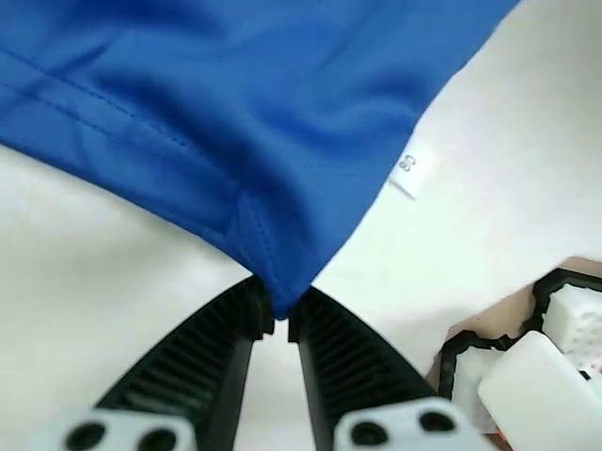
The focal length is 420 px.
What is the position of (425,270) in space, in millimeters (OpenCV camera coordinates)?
(56, 20, 191)

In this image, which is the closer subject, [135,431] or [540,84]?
[135,431]

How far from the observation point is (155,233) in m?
0.153

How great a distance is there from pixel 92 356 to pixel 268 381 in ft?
0.266

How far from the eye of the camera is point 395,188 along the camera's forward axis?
16.4 cm

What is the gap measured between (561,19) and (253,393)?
20.2cm

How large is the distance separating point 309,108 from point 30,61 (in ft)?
0.260

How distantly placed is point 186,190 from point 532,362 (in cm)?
17.0

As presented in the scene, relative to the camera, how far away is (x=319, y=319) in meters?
0.112

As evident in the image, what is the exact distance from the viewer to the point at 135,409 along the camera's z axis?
0.078m

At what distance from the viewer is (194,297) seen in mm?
171

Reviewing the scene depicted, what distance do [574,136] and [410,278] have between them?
8.7 centimetres

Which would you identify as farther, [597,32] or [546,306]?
[546,306]

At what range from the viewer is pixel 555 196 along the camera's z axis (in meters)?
0.185

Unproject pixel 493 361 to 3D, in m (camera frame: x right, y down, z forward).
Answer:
(0.098, 0.069, 0.217)

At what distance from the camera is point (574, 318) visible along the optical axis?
206mm

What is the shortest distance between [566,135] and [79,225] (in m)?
0.186

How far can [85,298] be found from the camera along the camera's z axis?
161 mm

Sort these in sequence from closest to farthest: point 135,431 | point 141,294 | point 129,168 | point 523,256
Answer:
point 135,431 → point 129,168 → point 141,294 → point 523,256

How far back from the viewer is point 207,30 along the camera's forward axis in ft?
0.395

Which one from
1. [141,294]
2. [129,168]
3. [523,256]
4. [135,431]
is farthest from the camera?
[523,256]

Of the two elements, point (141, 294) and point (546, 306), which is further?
point (546, 306)

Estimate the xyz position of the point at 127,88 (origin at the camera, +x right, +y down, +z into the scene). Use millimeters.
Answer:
(-50, -39, 123)
